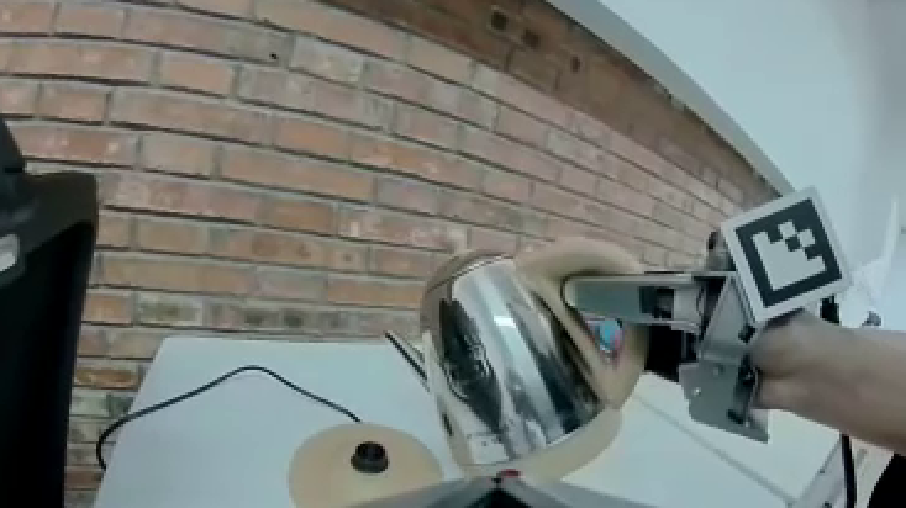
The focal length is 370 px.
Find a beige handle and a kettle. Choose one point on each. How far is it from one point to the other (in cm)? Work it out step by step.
Beige handle: pixel (549, 267), depth ≈ 29.9 cm
Kettle: pixel (527, 390), depth ≈ 27.2 cm
Difference across the image ≈ 9.6 cm
Depth difference = 29.9 - 27.2 = 2.7 cm
Straight-line distance = sqrt(difference across the image^2 + depth difference^2) = sqrt(9.6^2 + 2.7^2) = 10.0 cm
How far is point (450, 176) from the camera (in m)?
0.651
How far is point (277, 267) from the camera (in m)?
0.544
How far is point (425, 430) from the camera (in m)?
0.467
